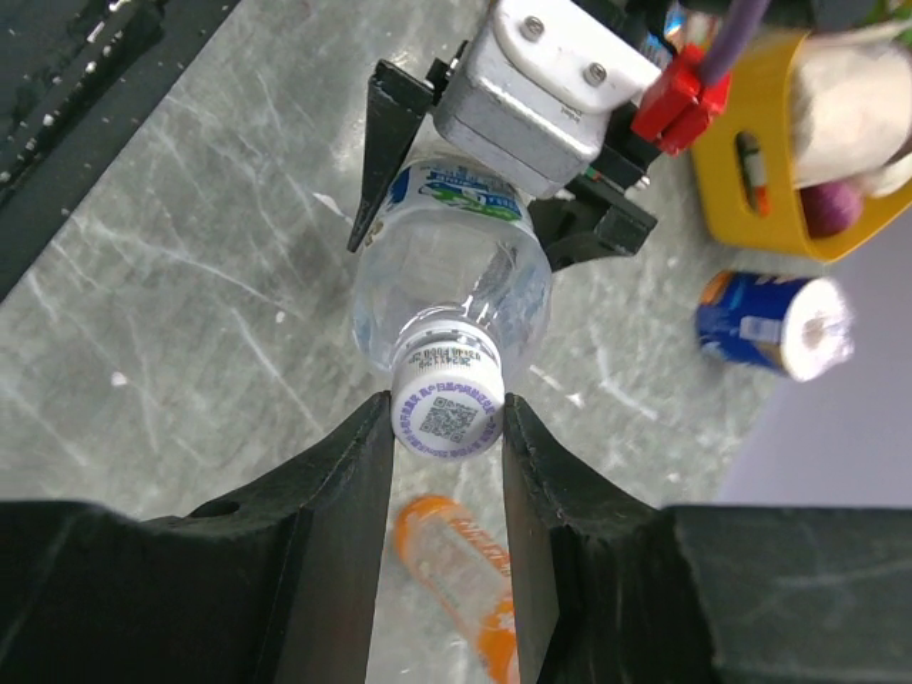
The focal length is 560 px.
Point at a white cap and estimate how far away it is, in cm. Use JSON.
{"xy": [448, 384], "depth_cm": 13.6}
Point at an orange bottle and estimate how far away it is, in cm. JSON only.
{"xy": [445, 549], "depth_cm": 41.0}
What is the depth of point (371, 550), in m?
0.12
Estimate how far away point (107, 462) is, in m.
0.36
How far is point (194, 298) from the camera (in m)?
0.37
